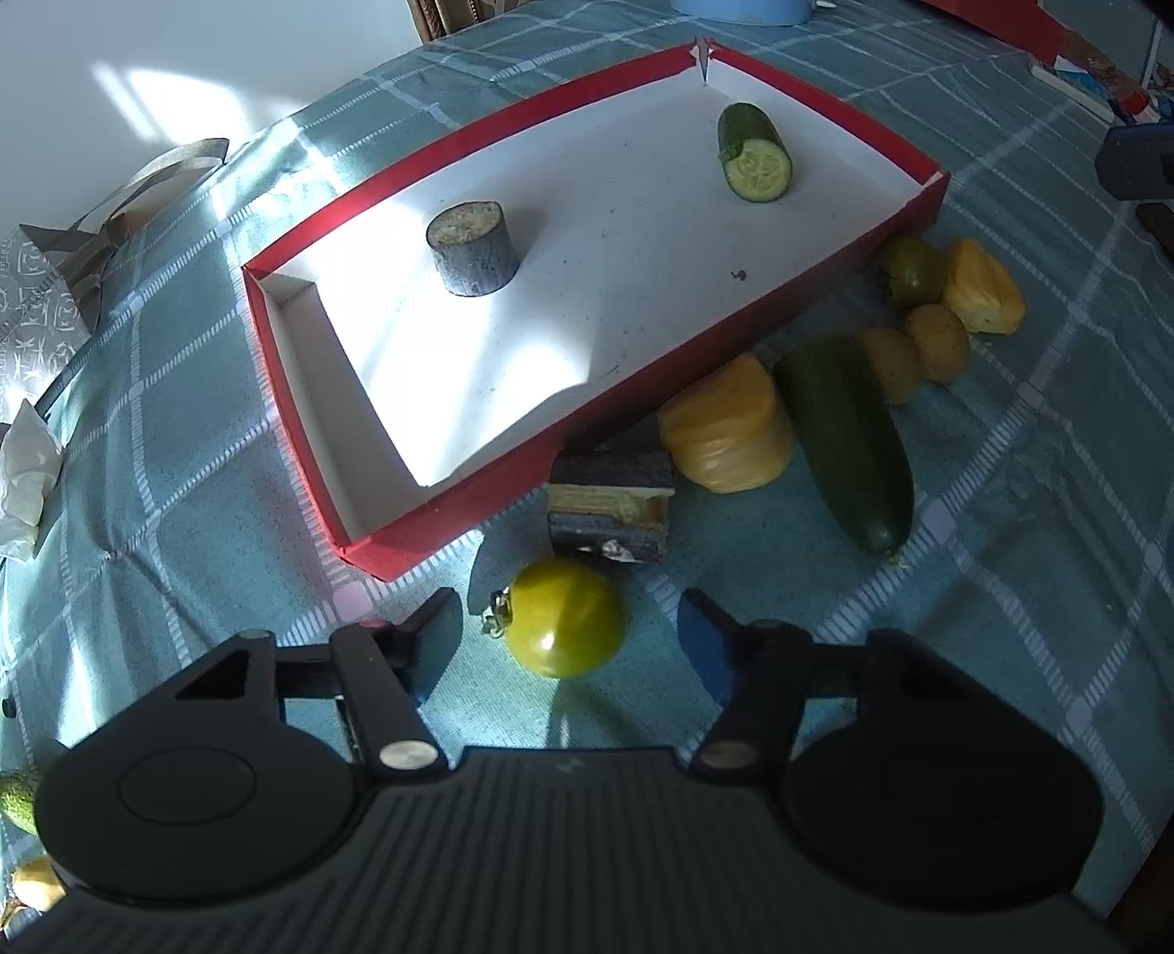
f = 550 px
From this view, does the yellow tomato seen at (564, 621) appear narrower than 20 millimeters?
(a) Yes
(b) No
b
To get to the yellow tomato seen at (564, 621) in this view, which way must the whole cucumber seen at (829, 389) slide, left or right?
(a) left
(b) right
a
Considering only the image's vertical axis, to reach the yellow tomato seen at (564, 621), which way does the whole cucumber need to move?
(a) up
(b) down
b
